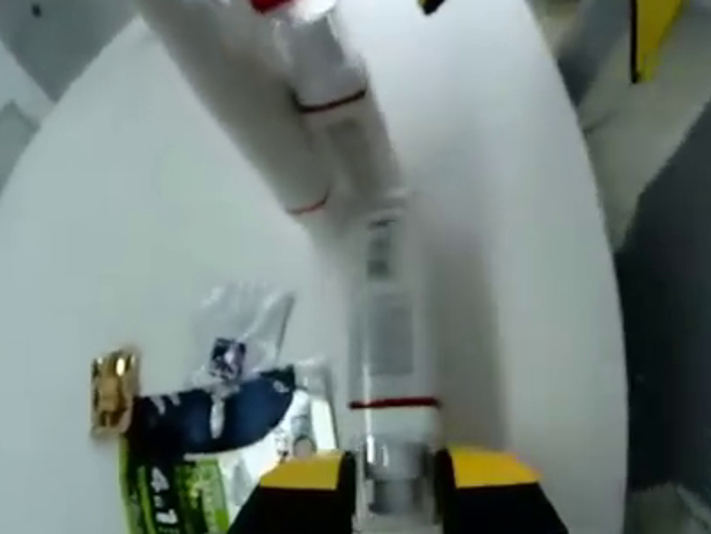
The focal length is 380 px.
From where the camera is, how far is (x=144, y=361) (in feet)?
0.714

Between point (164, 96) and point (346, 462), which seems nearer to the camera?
point (346, 462)

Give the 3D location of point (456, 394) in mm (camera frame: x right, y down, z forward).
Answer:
(44, 56, 155)

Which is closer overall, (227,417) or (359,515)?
(359,515)

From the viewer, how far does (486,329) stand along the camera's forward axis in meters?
0.164

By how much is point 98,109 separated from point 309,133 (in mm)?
607

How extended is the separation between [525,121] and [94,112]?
0.669 meters

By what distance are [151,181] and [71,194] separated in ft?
0.638

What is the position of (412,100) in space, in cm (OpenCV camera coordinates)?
(3.9, -12.0, 24.9)

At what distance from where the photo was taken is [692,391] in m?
0.116

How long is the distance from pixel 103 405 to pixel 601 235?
334mm

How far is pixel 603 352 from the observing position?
0.141 m

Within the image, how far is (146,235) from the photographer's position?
27.4cm

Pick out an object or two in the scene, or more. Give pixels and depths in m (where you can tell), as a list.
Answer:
- gold packet (114, 391): 0.214 m
- white table (98, 261): 0.287 m
- tube (300, 80): 0.133 m
- clear bottle (385, 318)

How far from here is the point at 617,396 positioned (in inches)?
5.14

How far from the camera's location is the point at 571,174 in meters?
0.186

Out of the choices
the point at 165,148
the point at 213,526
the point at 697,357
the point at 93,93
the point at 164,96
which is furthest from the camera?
the point at 93,93

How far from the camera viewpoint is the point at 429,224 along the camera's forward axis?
0.650 feet
